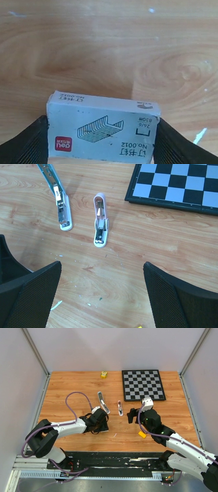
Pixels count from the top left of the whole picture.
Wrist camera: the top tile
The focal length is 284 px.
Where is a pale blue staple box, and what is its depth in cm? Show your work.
Pixel: (103, 135)
Edges: (99, 160), (104, 97)
Span in pixels = √((104 - 99)² + (160 - 97)²) = 63 px
Physical span ≈ 3.1 cm
Distance from the camera = focal length · physical span / span in pixels = 284 · 3.1 / 63 = 14.0 cm
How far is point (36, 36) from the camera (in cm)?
13.5
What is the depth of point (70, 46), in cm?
14.2
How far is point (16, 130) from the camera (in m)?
0.151
